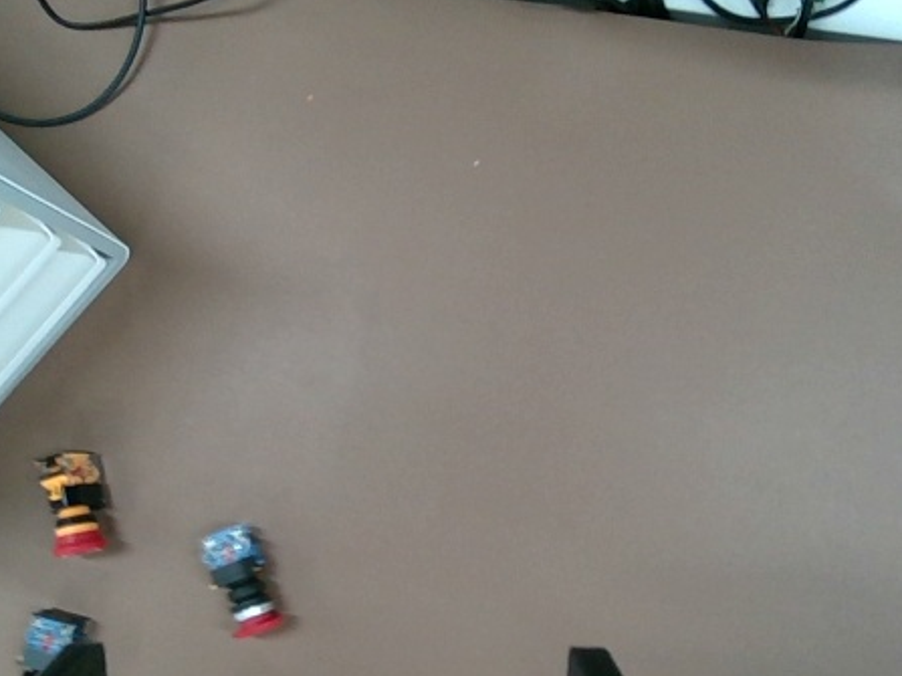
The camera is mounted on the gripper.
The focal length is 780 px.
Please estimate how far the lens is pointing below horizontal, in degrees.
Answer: 82 deg
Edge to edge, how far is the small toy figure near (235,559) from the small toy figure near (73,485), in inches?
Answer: 3 inches
